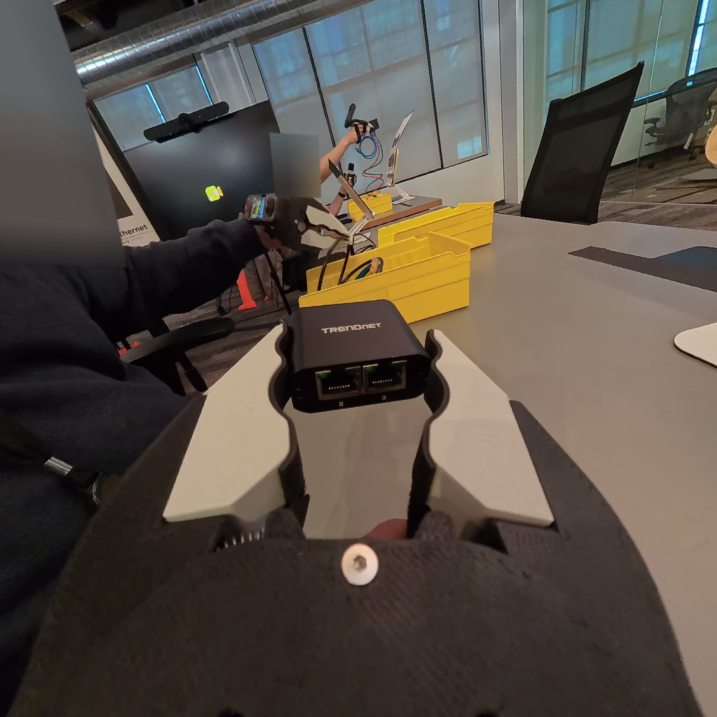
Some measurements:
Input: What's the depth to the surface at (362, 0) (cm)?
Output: That's 370.7 cm.
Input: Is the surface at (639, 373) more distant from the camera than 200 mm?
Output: yes
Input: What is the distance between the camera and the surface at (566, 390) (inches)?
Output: It's 11.8 in away.
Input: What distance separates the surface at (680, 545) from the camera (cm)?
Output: Its depth is about 17.5 cm.
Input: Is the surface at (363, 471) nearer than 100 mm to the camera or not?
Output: no
